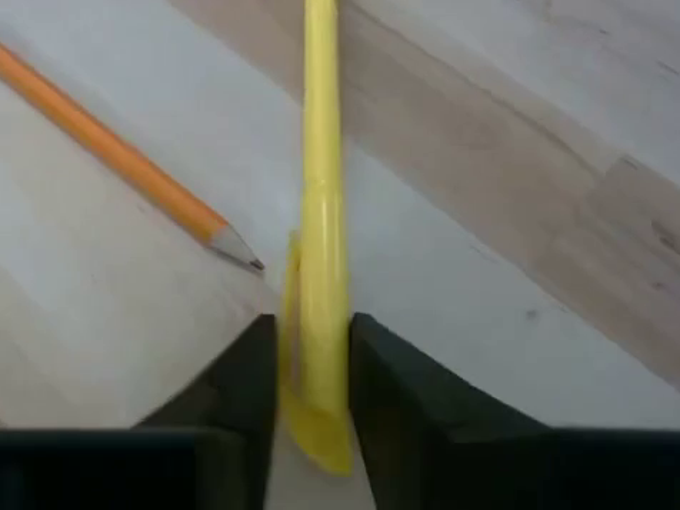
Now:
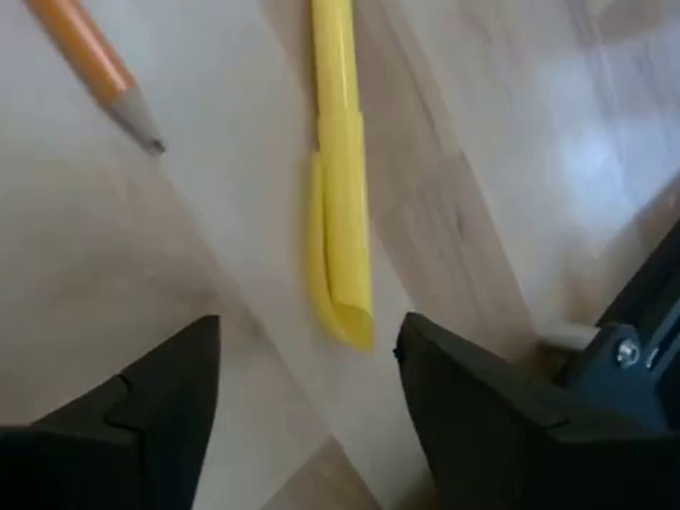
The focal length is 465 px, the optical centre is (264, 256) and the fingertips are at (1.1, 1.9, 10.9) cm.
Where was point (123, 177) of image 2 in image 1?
[236, 297]
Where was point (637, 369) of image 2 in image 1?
out of view
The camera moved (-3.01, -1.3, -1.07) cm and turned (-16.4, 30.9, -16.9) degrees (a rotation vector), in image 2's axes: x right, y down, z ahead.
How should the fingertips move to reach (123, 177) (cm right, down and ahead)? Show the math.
Same point in image 1: (236, 297)
Lens distortion: small
Without the rotation = (236, 297) rotated by (16.4, -30.9, 16.9) degrees = (-47, 99)
Parallax in x = -47 - 123 = -170 px
Pixels from centre = -47 - 264 = -311 px
Depth = (focal length * move right - pixels from centre * move ahead) / parallax = (465 * (-3.01) - (-311) * (-1.07)) / (-170) = (-1399.65 - 332.77) / (-170) = -1732.42 / (-170) = 10.2 cm
Right of the camera = (x - centre x) * depth / focal length = (123 - 264) * 10.2 / 465 = -3.1 cm
Down from the camera = (y - centre y) * depth / focal length = (177 - 256) * 10.2 / 465 = -1.7 cm
From the fingertips = (right, down, depth) - fingertips = (-3.1, -1.7, 10.2) - (1.1, 1.9, 10.9) = (-4.2, -3.6, -0.7) cm
Between the fingers? no
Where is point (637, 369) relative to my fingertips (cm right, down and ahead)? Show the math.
Same point in image 1: out of view, so can't triangulate
Depth ~ 16.0 cm
Right of the camera ~ 13.0 cm
Down from the camera ~ 3.9 cm
From the fingertips = (right, down, depth) - fingertips = (13.0, 3.9, 16.0) - (1.1, 1.9, 10.9) = (11.9, 2.0, 5.1) cm
Between the fingers? no
